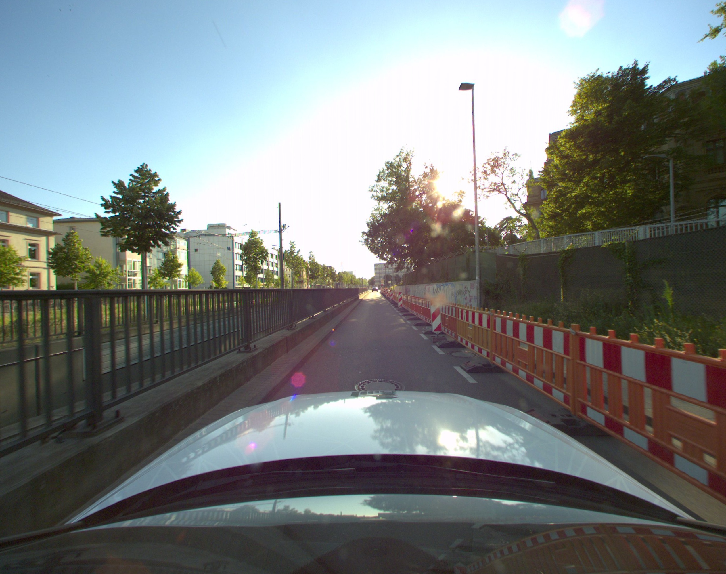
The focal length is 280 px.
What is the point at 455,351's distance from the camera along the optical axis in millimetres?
6654

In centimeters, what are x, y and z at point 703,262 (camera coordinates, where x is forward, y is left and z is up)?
(512, -644, 46)

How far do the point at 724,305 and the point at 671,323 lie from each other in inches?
37.4

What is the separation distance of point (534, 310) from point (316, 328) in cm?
734

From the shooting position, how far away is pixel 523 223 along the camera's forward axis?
27.4 m

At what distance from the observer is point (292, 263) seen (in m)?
30.6

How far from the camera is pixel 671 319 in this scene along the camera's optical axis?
472 centimetres

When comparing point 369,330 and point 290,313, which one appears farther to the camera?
point 369,330

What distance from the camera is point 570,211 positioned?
20684mm

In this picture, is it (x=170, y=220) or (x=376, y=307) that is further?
(x=376, y=307)

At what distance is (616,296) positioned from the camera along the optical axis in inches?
280

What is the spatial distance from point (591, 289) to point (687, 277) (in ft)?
8.34

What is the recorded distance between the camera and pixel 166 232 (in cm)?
1143

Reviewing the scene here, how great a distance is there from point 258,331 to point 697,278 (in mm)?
8430

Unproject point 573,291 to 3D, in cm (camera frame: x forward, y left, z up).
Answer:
(873, -670, -14)

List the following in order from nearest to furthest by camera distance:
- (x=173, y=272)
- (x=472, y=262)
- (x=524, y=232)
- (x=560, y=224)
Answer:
(x=472, y=262)
(x=560, y=224)
(x=524, y=232)
(x=173, y=272)

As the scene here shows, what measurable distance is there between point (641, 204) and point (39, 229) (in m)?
61.3

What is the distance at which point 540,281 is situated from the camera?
1042cm

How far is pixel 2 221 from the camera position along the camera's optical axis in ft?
109

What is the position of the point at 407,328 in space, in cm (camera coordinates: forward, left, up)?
(1067, -171, -158)

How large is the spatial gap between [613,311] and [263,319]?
862cm

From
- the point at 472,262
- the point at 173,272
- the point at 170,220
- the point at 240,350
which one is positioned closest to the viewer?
the point at 240,350

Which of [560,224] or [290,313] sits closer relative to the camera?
[290,313]
